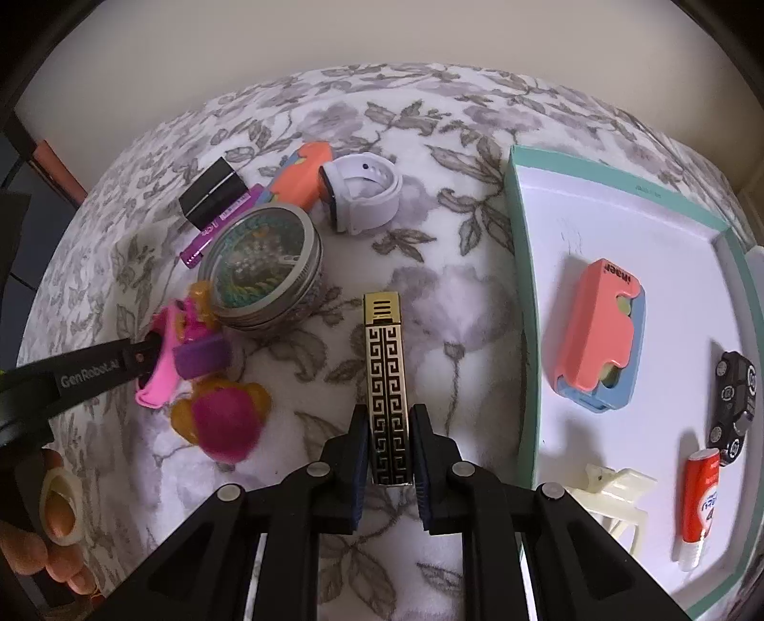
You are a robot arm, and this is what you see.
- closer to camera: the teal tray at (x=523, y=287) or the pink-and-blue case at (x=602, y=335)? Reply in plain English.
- The pink-and-blue case sits closer.
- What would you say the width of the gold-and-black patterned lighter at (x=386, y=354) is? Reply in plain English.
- Somewhere near 0.6 in.
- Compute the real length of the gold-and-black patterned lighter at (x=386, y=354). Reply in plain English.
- That's around 3.1 in.
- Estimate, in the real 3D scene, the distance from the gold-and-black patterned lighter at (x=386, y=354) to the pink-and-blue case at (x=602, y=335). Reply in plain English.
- Just about 3.7 in.
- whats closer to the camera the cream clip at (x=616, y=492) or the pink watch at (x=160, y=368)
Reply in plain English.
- Pretty sure it's the cream clip.
